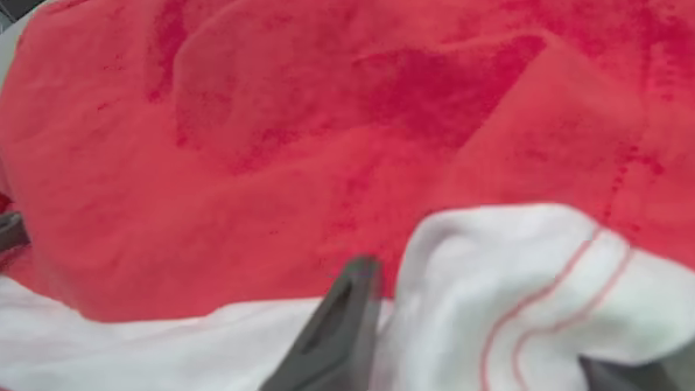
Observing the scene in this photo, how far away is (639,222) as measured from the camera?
0.09 m

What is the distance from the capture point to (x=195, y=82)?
16.7 centimetres

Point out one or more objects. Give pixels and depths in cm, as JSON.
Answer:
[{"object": "garment", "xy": [387, 97], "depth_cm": 13.4}]

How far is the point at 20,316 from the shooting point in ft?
0.59

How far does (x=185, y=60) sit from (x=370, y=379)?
0.360ft

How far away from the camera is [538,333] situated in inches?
3.13

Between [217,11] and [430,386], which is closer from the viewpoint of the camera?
[430,386]

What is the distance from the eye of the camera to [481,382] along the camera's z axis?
0.264 ft

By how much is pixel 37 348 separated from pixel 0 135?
0.07 meters

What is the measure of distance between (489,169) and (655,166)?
0.03 metres

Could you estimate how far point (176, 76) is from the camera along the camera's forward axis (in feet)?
0.56

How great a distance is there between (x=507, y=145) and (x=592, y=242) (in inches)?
1.06

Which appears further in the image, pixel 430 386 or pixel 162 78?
pixel 162 78

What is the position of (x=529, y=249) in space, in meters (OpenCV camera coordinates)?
(0.028, 0.008, 0.084)

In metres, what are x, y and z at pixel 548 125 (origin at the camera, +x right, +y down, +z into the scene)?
(0.036, -0.013, 0.100)

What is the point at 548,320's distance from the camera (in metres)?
0.08

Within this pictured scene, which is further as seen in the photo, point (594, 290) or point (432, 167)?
point (432, 167)

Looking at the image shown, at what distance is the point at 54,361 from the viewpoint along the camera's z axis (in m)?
0.15
